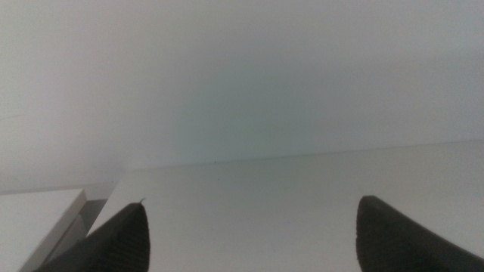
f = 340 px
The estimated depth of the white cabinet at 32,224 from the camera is 0.514 m.
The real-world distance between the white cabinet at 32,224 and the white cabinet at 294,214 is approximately 0.391 m.
